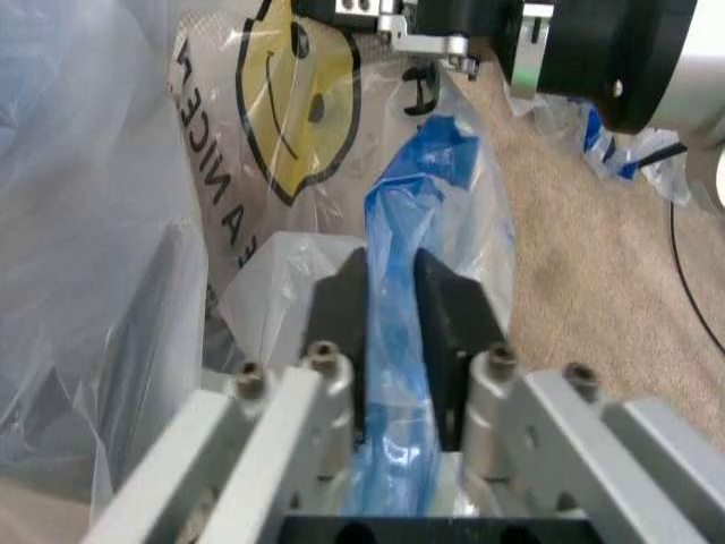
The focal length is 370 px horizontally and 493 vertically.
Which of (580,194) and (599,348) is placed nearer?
(599,348)

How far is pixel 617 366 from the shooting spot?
683 millimetres

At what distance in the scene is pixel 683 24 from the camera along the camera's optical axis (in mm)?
146

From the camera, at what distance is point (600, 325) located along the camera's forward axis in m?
0.707

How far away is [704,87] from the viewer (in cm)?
15.2

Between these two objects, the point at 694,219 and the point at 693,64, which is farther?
the point at 694,219

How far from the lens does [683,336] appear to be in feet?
2.491

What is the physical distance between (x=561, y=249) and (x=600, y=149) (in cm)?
22.9

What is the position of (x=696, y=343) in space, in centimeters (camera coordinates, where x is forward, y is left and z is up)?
(76.0, -70.3, -11.0)

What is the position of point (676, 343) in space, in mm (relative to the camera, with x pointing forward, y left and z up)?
(745, -650, -108)

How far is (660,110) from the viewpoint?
16.1cm

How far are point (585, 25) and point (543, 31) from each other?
0.056ft

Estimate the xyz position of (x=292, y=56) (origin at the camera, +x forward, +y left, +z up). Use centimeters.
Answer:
(23.0, 4.1, 10.2)

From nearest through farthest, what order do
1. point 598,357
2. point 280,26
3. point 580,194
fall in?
point 280,26
point 598,357
point 580,194

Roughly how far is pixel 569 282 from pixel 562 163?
0.238 meters

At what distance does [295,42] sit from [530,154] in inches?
29.10

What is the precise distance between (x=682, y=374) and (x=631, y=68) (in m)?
0.797

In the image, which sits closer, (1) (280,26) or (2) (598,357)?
(1) (280,26)

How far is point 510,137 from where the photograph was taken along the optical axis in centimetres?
83.1

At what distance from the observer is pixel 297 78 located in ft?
0.757

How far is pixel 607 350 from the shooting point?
27.16 inches

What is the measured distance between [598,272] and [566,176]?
181 mm

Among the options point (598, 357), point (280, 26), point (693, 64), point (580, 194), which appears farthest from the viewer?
point (580, 194)
